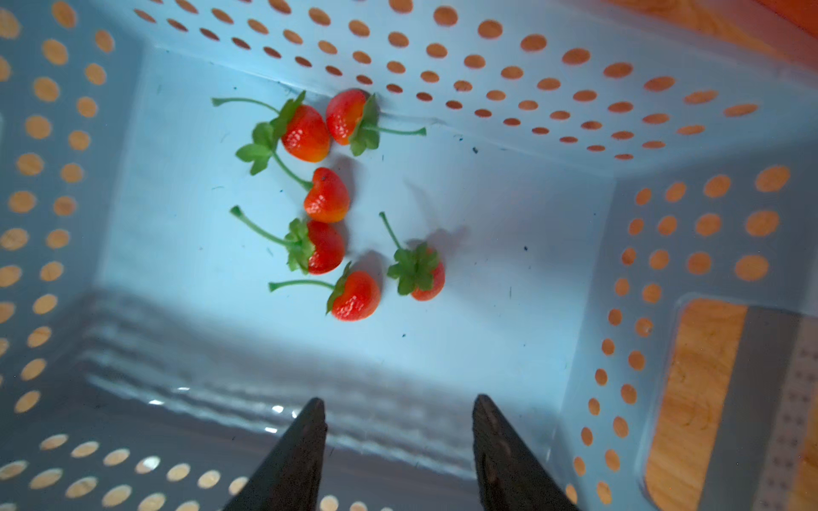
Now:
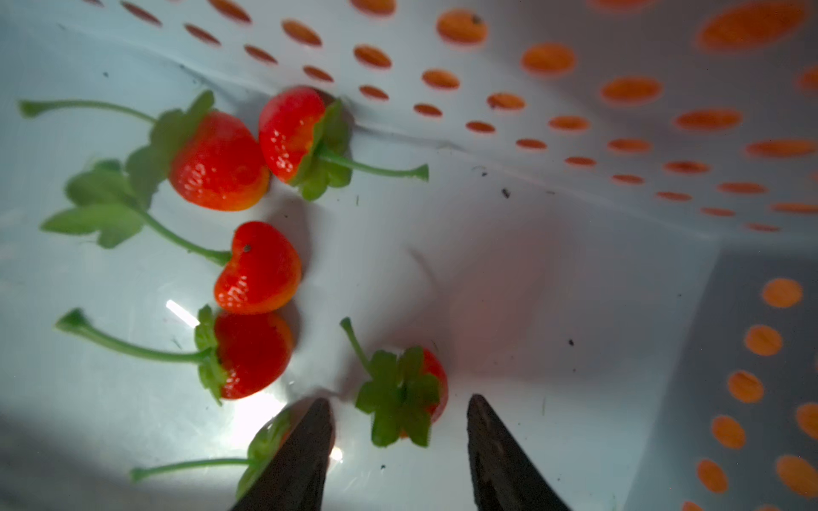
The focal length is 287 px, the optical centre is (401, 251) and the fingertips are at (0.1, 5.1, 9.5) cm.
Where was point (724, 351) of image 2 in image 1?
[619, 241]
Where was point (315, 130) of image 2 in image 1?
[361, 111]
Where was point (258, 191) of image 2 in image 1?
[326, 150]
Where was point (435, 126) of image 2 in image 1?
[429, 108]
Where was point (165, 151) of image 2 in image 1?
[285, 121]
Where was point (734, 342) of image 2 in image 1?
[623, 234]
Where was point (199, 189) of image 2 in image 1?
[298, 145]
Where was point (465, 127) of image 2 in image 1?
[445, 106]
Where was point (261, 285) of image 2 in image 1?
[331, 200]
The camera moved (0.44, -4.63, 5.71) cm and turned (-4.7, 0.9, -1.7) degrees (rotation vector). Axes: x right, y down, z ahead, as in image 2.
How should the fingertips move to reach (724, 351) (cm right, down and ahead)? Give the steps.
Same point in image 1: (619, 241)
Lens distortion: small
With the camera's turn undone = (619, 241) rotated by (4.7, -0.9, 1.7) degrees = (614, 224)
Parallax in y = 224 - 351 = -127 px
Pixels from centre = 224 - 251 = -27 px
Depth = (focal length · move down - pixels from centre · move ahead) / parallax = (287 · (-4.63) - (-27) · 5.71) / (-127) = (-1328.81 - (-154.17)) / (-127) = -1174.64 / (-127) = 9.2 cm
Right of the camera ≈ 10.4 cm
Down from the camera ≈ 3.0 cm
Offset = (right, down, depth) - fingertips = (10.4, 3.0, 9.2) - (0.1, 5.1, 9.5) = (10.3, -2.1, -0.3) cm
Between the fingers? no
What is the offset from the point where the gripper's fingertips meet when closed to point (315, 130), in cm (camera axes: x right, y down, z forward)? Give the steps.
Same point in image 1: (361, 111)
Lens distortion: small, but non-square pixels can throw off triangulation
Depth by eye ≈ 8.5 cm
Right of the camera ≈ -2.6 cm
Down from the camera ≈ -3.3 cm
Offset = (right, down, depth) - fingertips = (-2.6, -3.3, 8.5) - (0.1, 5.1, 9.5) = (-2.7, -8.4, -1.0) cm
Between the fingers? no
